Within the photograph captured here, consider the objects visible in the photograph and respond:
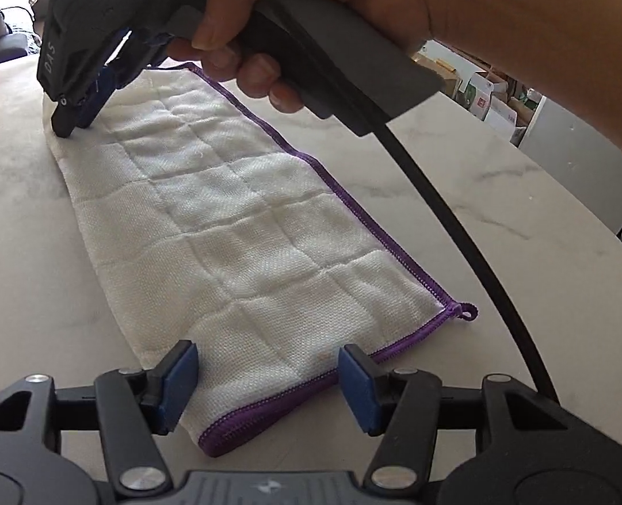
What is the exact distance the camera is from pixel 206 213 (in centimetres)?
20.7

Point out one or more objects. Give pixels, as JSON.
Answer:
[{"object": "black cable", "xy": [453, 224]}]

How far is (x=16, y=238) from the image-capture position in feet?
0.613

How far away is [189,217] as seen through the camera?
0.664ft

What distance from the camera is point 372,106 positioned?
157mm

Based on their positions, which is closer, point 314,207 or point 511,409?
point 511,409

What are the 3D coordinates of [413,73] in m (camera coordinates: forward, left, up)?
(0.153, -0.041, 0.069)

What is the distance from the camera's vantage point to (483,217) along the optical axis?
0.284 m

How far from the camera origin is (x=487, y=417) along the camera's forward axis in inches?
3.14

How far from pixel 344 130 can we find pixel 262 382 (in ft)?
0.744

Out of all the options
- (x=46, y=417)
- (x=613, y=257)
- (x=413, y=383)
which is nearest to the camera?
(x=46, y=417)

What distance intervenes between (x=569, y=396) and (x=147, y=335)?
8.50 inches

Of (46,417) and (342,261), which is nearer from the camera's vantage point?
(46,417)

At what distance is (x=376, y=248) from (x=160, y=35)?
159mm

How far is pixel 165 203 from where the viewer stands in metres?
0.210

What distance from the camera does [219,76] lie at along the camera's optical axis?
0.179m

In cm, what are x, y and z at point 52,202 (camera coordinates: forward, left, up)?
(21.0, 14.6, 2.9)

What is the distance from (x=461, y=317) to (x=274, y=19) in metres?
0.164
